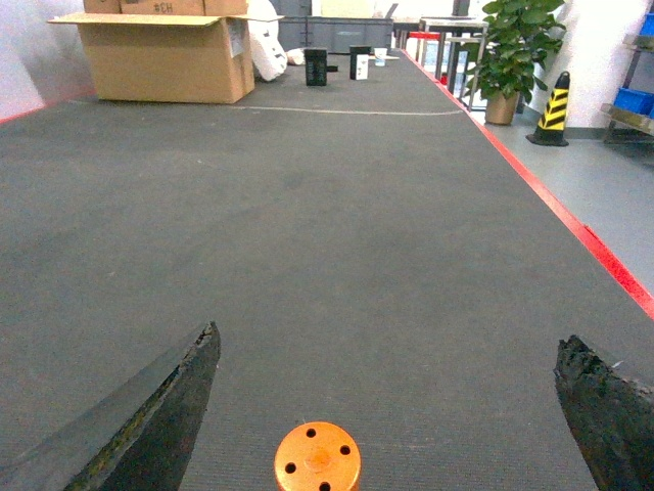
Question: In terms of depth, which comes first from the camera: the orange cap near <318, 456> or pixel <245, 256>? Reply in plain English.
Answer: Between the orange cap near <318, 456> and pixel <245, 256>, the one closer to the camera is the orange cap near <318, 456>.

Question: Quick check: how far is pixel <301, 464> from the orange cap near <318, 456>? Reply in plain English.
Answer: The actual distance between pixel <301, 464> and the orange cap near <318, 456> is close to 0.4 inches.

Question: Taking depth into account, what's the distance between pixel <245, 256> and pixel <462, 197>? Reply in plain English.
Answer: Pixel <462, 197> lies at a distance from pixel <245, 256> of about 16.1 inches.

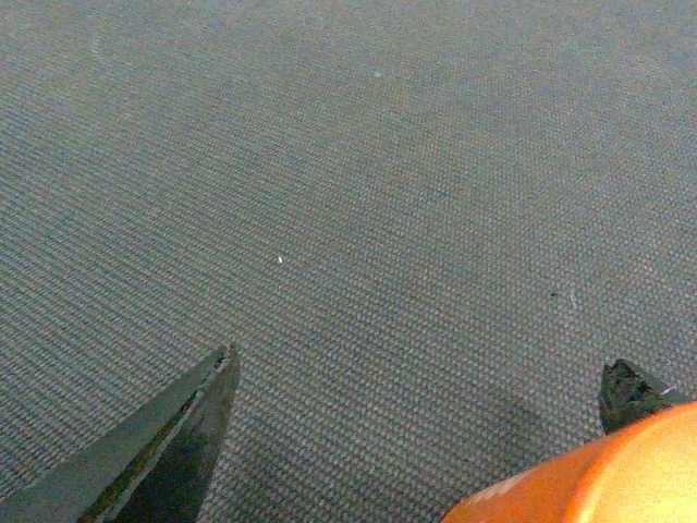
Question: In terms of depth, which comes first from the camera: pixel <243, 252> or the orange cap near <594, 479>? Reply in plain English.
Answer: Between pixel <243, 252> and the orange cap near <594, 479>, the one closer to the camera is the orange cap near <594, 479>.

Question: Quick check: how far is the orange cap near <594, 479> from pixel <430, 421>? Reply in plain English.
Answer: The actual distance between the orange cap near <594, 479> and pixel <430, 421> is close to 2.9 inches.

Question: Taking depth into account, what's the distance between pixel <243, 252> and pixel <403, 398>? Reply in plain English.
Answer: Pixel <403, 398> lies at a distance from pixel <243, 252> of about 2.9 inches.

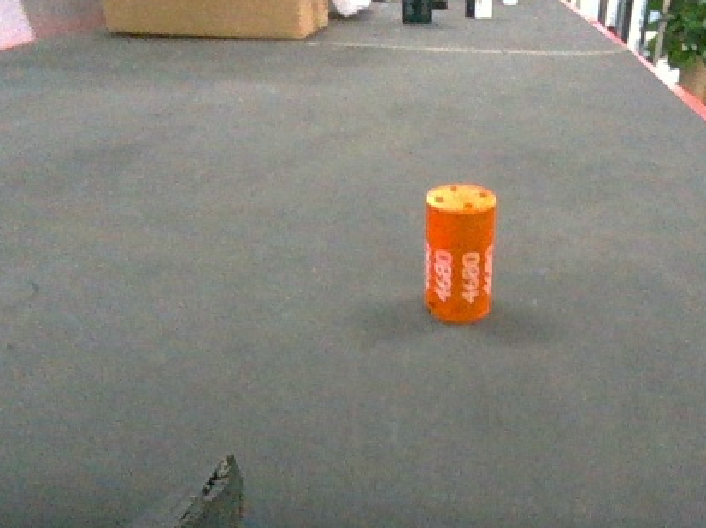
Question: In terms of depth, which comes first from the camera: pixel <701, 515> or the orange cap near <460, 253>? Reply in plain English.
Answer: Between pixel <701, 515> and the orange cap near <460, 253>, the one closer to the camera is pixel <701, 515>.

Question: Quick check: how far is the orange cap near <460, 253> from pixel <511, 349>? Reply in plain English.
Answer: The actual distance between the orange cap near <460, 253> and pixel <511, 349> is close to 2.7 inches.

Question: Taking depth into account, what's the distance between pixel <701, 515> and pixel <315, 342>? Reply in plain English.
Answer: Pixel <315, 342> lies at a distance from pixel <701, 515> of about 9.7 inches.

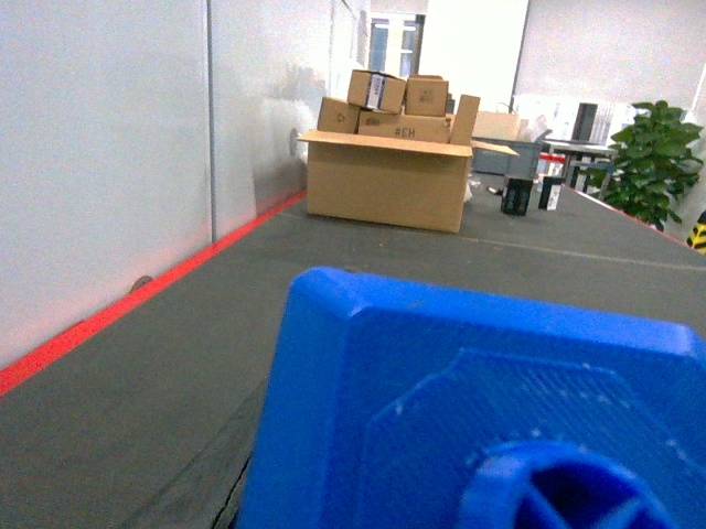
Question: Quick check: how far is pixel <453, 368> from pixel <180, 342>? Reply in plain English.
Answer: The actual distance between pixel <453, 368> and pixel <180, 342> is close to 24.8 inches.

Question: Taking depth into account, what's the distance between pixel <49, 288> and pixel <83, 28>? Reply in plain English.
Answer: Pixel <83, 28> lies at a distance from pixel <49, 288> of about 14.8 inches.

